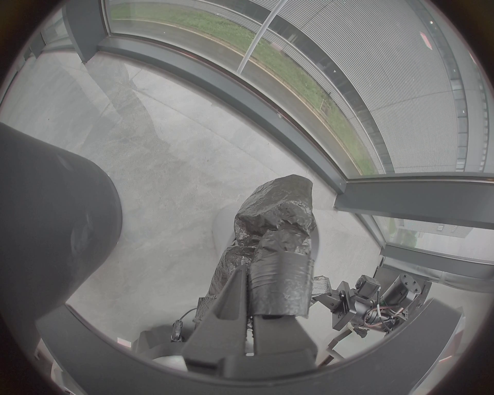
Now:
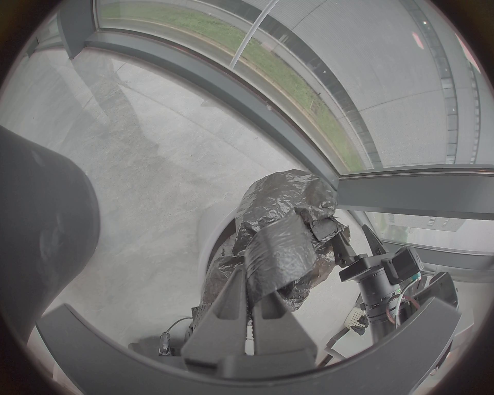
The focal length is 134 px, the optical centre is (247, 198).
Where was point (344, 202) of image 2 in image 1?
[351, 206]
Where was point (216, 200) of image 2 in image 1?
[230, 201]
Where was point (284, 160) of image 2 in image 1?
[294, 164]
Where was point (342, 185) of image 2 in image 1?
[349, 188]
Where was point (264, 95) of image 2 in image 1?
[275, 102]
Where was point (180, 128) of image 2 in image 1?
[197, 135]
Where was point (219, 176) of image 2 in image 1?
[233, 179]
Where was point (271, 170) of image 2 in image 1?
[280, 174]
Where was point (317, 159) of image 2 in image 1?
[324, 163]
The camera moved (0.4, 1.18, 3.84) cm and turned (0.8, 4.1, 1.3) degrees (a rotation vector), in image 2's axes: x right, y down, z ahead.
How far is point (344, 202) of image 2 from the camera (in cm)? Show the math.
Same point in image 1: (351, 206)
Lens distortion: too large to triangulate
Estimated depth ≈ 54.2 cm
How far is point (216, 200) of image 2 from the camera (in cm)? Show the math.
Same point in image 1: (230, 201)
Lens distortion: small
Without the rotation = (230, 201) rotated by (-0.8, -4.1, -1.3) degrees = (220, 203)
Disparity in x = 220 − 216 = 4 px, too small to triangulate
Estimated depth ≈ 38.5 cm
